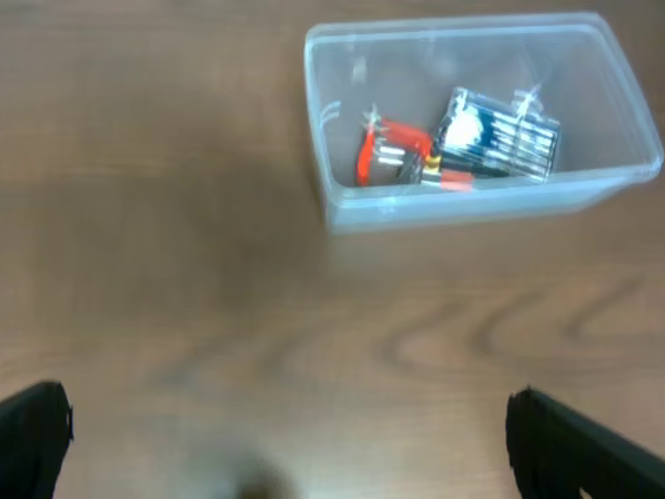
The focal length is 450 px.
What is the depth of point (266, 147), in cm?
50.4
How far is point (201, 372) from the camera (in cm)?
42.1
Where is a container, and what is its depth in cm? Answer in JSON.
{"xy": [392, 64], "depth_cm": 48.4}
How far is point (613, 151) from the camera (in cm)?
44.8
